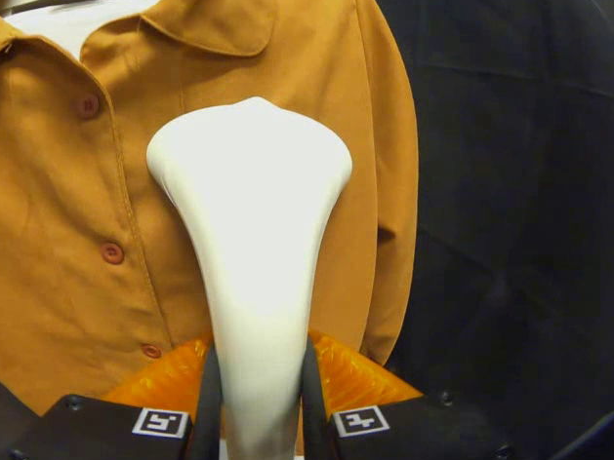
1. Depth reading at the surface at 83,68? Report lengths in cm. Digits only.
11
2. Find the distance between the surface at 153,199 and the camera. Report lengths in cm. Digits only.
16
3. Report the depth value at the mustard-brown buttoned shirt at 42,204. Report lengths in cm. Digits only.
14
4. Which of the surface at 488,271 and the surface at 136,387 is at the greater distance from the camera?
surface at 488,271
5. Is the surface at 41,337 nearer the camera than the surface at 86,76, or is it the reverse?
surface at 86,76
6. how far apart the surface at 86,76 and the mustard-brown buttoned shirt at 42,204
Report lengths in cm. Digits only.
9
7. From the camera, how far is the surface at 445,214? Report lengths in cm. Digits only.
64
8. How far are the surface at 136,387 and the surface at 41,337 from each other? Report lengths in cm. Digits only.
16
